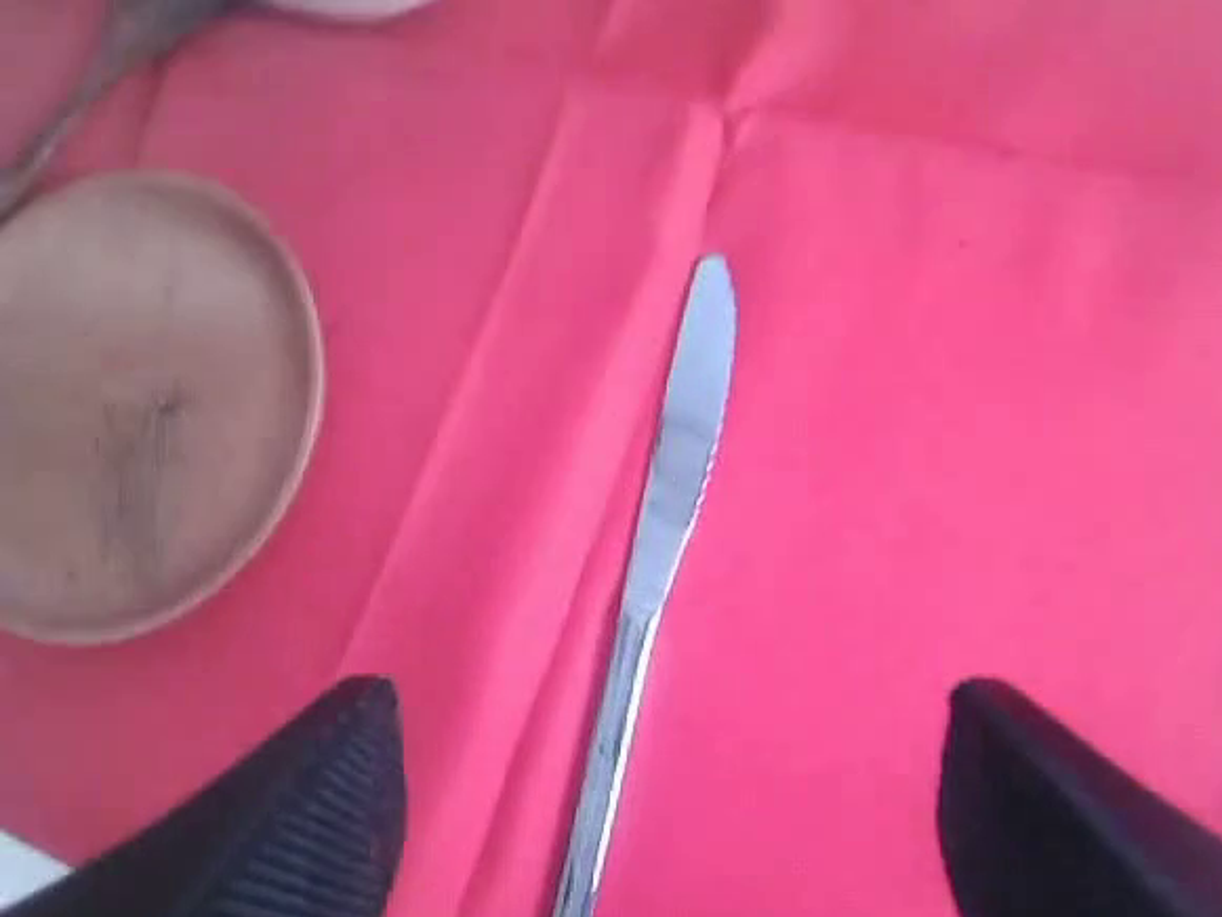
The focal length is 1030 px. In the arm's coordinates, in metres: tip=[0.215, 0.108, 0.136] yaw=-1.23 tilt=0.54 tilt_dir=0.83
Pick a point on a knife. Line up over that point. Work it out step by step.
Knife: at (703, 358)
Where the gripper would land: (821, 665)
Offset right in the image ≈ -0.034 m
Offset up in the image ≈ 0.082 m
Image right, in the arm's axes = (cos(yaw), sin(yaw)) = (cos(-1.23), sin(-1.23)) = (0.334, -0.942)
Image up, in the arm's axes = (-sin(yaw), cos(yaw)) = (0.942, 0.334)
Move = offset right × image right + offset up × image up = -0.034 × (0.334, -0.942) + 0.082 × (0.942, 0.334) = (0.066, 0.059) m
Goal = tip + move = (0.215, 0.108) + (0.066, 0.059) = (0.281, 0.167) m
Length of the move = √(0.066² + 0.059²) = 0.089 m
Lined up before the move (within 0.02 m)? 0.089 ≥ 0.02, so no
